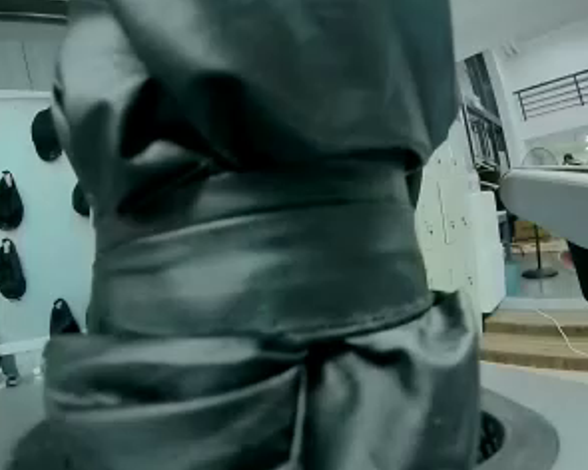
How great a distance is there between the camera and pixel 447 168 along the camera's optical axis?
1947mm

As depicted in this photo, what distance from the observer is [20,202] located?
3.709ft

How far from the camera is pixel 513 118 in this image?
217.46 inches

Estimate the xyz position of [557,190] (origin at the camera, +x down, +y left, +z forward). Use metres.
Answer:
(-0.017, -0.111, 0.101)

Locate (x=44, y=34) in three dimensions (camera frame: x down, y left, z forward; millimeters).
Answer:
(-1093, 1427, 1193)

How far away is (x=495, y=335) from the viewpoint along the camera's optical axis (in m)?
2.083

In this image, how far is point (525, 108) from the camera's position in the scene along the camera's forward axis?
18.456ft

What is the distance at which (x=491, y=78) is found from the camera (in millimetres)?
5596

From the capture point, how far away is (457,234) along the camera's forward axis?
6.479 feet

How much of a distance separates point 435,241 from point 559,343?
1.240 meters

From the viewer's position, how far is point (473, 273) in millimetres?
2088

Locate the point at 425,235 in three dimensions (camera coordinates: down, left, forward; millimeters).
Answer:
(15, -789, 1716)

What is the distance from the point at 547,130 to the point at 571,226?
8.152m

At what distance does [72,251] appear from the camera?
128.5 centimetres
